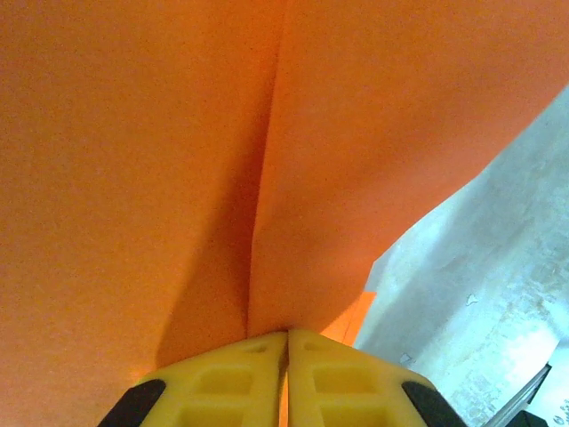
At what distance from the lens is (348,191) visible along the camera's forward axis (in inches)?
3.12

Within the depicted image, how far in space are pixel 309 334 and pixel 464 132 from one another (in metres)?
0.071

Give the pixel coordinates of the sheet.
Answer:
(178, 133)

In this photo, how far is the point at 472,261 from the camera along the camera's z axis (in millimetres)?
153

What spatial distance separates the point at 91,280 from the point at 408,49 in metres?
0.075

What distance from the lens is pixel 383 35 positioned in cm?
6.7

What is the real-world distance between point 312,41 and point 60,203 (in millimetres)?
47

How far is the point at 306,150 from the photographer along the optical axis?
0.224ft

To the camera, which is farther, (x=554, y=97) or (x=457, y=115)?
(x=554, y=97)

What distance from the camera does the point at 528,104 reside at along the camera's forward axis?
117mm

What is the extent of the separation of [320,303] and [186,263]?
4.2 cm

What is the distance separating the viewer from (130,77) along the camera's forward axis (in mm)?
47

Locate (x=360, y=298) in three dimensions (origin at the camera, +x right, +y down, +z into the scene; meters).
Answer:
(0.025, 0.025, 0.106)

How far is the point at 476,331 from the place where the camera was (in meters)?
0.207

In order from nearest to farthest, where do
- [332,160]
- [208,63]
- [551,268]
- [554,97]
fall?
[208,63], [332,160], [554,97], [551,268]

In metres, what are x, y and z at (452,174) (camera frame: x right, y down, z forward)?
(0.054, -0.013, 0.108)

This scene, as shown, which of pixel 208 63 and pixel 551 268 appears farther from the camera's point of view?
pixel 551 268

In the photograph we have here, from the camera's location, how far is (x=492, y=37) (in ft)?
0.283
